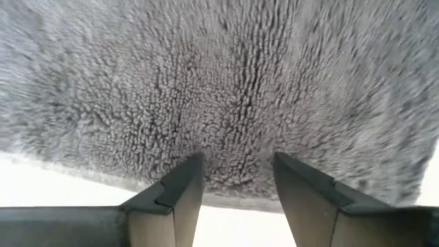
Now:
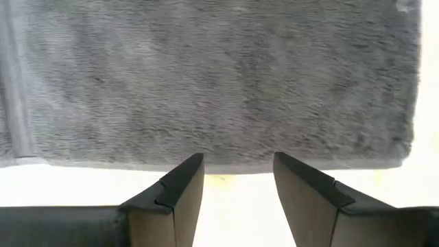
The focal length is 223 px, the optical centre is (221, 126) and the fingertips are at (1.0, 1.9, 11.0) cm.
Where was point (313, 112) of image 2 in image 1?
[316, 139]
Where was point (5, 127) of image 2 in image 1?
out of view
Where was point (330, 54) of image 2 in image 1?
[359, 69]
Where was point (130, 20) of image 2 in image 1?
out of view
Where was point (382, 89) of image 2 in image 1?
[404, 129]
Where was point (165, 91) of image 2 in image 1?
[112, 52]
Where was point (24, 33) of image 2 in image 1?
out of view
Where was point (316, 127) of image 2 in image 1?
[316, 161]
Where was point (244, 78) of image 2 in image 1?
[240, 68]
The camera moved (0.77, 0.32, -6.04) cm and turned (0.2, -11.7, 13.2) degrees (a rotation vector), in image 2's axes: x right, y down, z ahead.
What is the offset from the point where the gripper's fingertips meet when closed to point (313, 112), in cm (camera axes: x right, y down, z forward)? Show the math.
Match in image 1: (316, 139)
Lens distortion: small
Corrected for the turn = (316, 139) rotated by (-0.2, 11.7, -13.2) degrees = (376, 111)
Shift in x = 376 - 313 = 63 px
Pixels from centre = 376 - 221 = 155 px
Depth = (focal length * move right - pixels from centre * move ahead) / shift = (223 * 0.77 - 155 * (-6.04)) / 63 = (171.71 - (-936.2)) / 63 = 1107.91 / 63 = 17.6 cm
Right of the camera = (x - centre x) * depth / focal length = (313 - 221) * 17.6 / 223 = 7.3 cm
Down from the camera = (y - centre y) * depth / focal length = (112 - 126) * 17.6 / 223 = -1.1 cm
Offset = (right, down, depth) - fingertips = (7.3, -1.1, 17.6) - (1.0, 1.9, 11.0) = (6.3, -3.0, 6.6) cm
Is that point where the fingertips would close? no
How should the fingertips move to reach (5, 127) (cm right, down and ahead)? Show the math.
Match in image 1: out of view, so can't triangulate
Depth by eye: about 18.0 cm
Right of the camera: about -17.6 cm
Down from the camera: about 0.1 cm
Offset = (right, down, depth) - fingertips = (-17.6, 0.1, 18.0) - (1.0, 1.9, 11.0) = (-18.6, -1.8, 7.0) cm
Is that point where the fingertips would close? no
